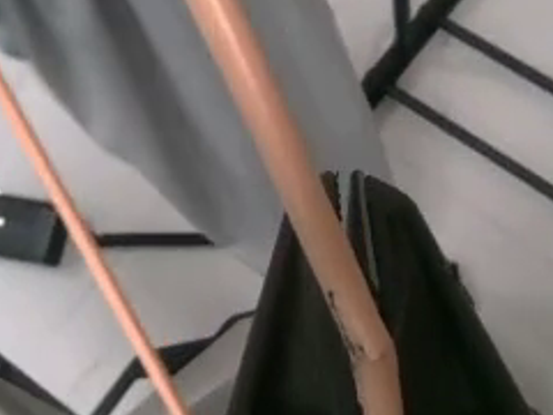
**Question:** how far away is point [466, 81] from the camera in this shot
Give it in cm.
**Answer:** 119 cm

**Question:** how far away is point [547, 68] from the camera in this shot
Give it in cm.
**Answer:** 117 cm

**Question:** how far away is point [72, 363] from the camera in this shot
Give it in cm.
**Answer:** 115 cm

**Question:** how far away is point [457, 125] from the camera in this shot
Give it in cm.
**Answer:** 116 cm

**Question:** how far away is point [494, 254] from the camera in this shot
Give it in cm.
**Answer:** 109 cm

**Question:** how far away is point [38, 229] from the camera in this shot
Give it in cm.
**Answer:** 118 cm

